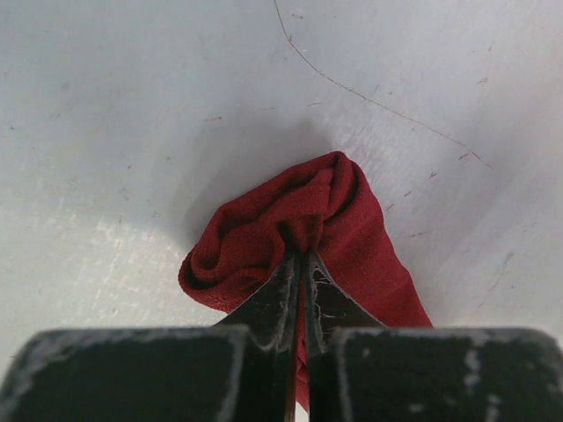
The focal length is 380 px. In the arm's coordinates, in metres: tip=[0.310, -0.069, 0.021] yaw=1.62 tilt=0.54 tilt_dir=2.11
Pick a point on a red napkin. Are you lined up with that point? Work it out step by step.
Red napkin: at (313, 210)
Where the gripper would land: (287, 238)
Gap right in the picture ~ 0.002 m
Gap up in the picture ~ 0.025 m
Picture right, in the arm's axes = (cos(yaw), sin(yaw)) = (cos(1.62), sin(1.62)) = (-0.049, 0.999)
Picture up, in the arm's axes = (-sin(yaw), cos(yaw)) = (-0.999, -0.049)
Move = gap right * picture right + gap up * picture up = 0.002 * (-0.049, 0.999) + 0.025 * (-0.999, -0.049) = (-0.025, 0.001) m
Target = tip + move = (0.310, -0.069) + (-0.025, 0.001) = (0.285, -0.068) m
Distance to move = sqrt((-0.025)**2 + 0.001**2) = 0.025 m
Lined up (within 0.02 m)? 0.025 >= 0.02, so no
